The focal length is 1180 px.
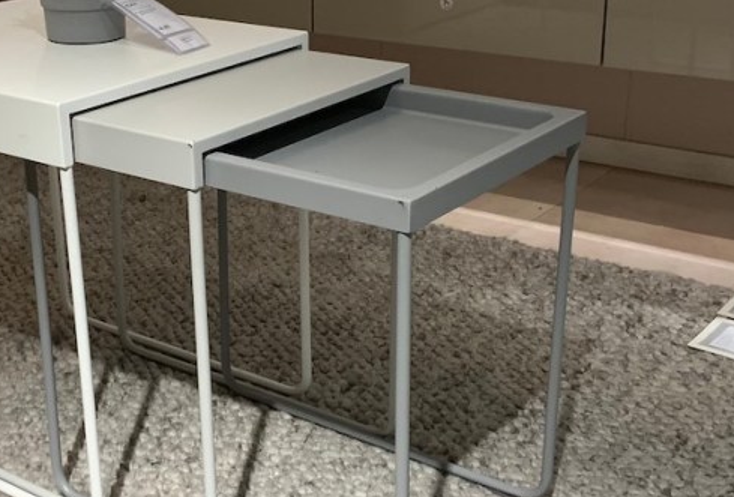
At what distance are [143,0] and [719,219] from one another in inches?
57.5

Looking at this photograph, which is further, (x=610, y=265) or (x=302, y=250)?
(x=610, y=265)

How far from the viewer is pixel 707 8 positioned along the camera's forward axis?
2.20 metres

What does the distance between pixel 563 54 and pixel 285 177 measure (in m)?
1.34

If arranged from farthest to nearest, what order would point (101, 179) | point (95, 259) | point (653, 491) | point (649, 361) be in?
point (101, 179), point (95, 259), point (649, 361), point (653, 491)

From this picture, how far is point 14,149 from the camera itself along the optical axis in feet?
4.26

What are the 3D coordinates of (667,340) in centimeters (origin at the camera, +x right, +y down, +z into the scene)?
(48, 15, 200)

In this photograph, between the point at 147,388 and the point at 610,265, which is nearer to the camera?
the point at 147,388

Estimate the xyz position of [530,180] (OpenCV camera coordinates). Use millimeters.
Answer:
(373, -157, 2771)

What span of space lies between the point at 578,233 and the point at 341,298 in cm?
60

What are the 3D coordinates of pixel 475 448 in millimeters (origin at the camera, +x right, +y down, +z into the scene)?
(147, 275, 1679)

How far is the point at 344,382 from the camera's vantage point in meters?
1.85

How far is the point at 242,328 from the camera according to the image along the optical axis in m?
2.01

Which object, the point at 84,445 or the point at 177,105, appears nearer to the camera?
the point at 177,105

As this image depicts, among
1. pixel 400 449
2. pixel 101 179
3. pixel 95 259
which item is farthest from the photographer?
pixel 101 179

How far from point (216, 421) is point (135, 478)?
6.7 inches

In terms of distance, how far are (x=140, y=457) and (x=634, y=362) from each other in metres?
0.79

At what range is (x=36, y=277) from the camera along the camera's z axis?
1529mm

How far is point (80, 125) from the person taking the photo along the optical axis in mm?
1259

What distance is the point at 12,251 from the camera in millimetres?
2309

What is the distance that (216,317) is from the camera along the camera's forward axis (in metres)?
2.07

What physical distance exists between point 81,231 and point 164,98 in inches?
44.4

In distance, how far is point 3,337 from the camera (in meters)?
1.98
